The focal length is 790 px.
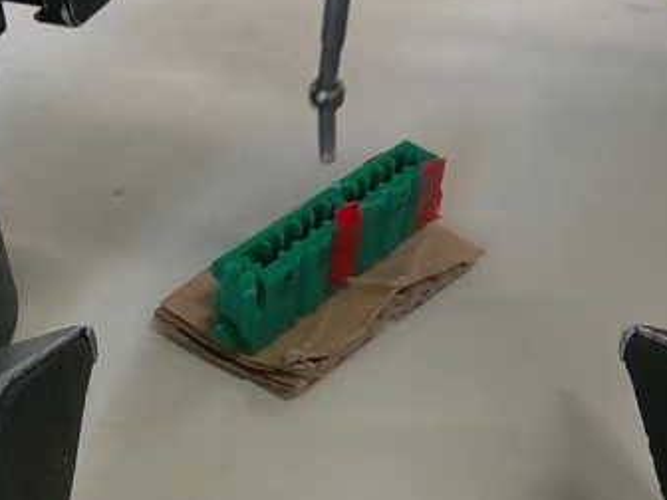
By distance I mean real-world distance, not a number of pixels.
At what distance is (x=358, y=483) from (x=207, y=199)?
0.220 ft

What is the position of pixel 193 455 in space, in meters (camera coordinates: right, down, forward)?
(-0.020, 0.028, 0.108)

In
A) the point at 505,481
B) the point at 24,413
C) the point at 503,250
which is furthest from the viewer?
the point at 503,250

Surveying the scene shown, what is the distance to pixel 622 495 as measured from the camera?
10.9 centimetres

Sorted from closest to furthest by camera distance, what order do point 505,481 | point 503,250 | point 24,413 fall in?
1. point 24,413
2. point 505,481
3. point 503,250

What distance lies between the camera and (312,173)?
16.2 cm

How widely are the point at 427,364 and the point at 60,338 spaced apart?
61 mm

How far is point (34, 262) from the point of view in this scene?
0.135 metres

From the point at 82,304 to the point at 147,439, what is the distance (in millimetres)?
31

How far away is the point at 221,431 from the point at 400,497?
0.027 metres

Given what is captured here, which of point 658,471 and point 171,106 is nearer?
point 658,471

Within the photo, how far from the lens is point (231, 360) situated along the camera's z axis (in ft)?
0.397

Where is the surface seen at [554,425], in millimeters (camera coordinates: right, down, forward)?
(33, 26, 118)

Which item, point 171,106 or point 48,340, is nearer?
point 48,340

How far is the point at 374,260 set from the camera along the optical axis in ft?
0.448

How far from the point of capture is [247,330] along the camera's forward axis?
0.386 ft

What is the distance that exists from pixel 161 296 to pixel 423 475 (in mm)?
52

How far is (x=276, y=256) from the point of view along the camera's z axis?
12.2cm

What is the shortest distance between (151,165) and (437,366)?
0.072m

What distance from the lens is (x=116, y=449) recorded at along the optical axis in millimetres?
107

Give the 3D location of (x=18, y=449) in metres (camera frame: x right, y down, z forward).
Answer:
(-0.029, 0.018, 0.071)

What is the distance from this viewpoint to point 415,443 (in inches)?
4.47

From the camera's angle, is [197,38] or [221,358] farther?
[197,38]
